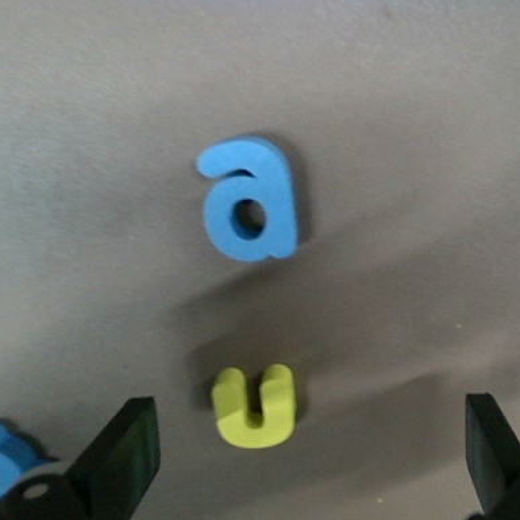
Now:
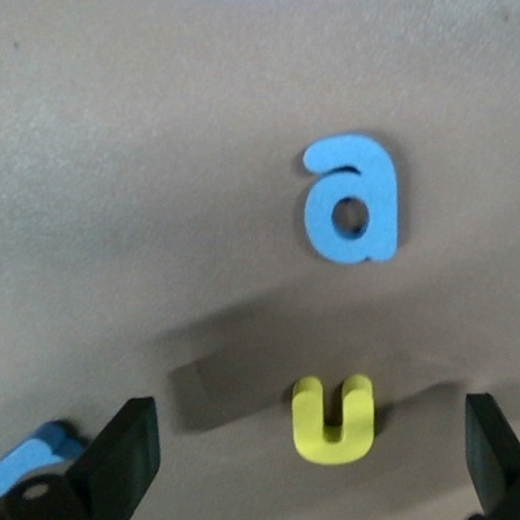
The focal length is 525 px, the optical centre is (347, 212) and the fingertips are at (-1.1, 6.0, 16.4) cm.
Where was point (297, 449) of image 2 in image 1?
[222, 435]
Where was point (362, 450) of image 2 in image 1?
[285, 433]
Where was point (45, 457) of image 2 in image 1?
out of view
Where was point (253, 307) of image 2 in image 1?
[169, 305]
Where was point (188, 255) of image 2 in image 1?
[104, 260]
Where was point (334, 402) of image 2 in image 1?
[255, 390]
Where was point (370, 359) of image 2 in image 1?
[286, 349]
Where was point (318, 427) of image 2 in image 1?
[240, 414]
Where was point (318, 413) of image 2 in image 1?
[240, 401]
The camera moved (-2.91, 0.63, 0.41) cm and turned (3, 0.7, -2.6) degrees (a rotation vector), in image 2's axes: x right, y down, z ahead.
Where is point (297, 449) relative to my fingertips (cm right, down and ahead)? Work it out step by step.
Same point in image 1: (222, 435)
Lens distortion: small
Corrected for the turn = (222, 435) rotated by (-3, -0.7, 2.6) degrees = (201, 463)
Shift in x = 201 - 297 = -96 px
Pixels from centre = 201 - 347 = -146 px
Depth = (focal length * move right - pixels from centre * move ahead) / shift = (525 * (-2.91) - (-146) * 0.41) / (-96) = (-1527.75 - (-59.86)) / (-96) = -1467.89 / (-96) = 15.3 cm
Right of the camera = (x - centre x) * depth / focal length = (297 - 347) * 15.3 / 525 = -1.5 cm
Down from the camera = (y - centre y) * depth / focal length = (449 - 212) * 15.3 / 525 = 6.9 cm
From the fingertips = (right, down, depth) - fingertips = (-1.5, 6.9, 15.3) - (-1.1, 6.0, 16.4) = (-0.4, 0.9, -1.1) cm
If I closed now, would that point be between the fingertips? yes
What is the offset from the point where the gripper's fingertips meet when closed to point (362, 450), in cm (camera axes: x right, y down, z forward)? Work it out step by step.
Same point in image 1: (285, 433)
Lens distortion: small
Corrected for the turn = (285, 433) rotated by (-3, -0.7, 2.6) degrees = (266, 463)
Shift in x = 266 - 362 = -96 px
Pixels from centre = 266 - 347 = -81 px
Depth = (focal length * move right - pixels from centre * move ahead) / shift = (525 * (-2.91) - (-81) * 0.41) / (-96) = (-1527.75 - (-33.21)) / (-96) = -1494.54 / (-96) = 15.6 cm
Right of the camera = (x - centre x) * depth / focal length = (362 - 347) * 15.6 / 525 = 0.4 cm
Down from the camera = (y - centre y) * depth / focal length = (450 - 212) * 15.6 / 525 = 7.1 cm
From the fingertips = (right, down, depth) - fingertips = (0.4, 7.1, 15.6) - (-1.1, 6.0, 16.4) = (1.5, 1.1, -0.8) cm
If I closed now, would that point be between the fingertips? maybe
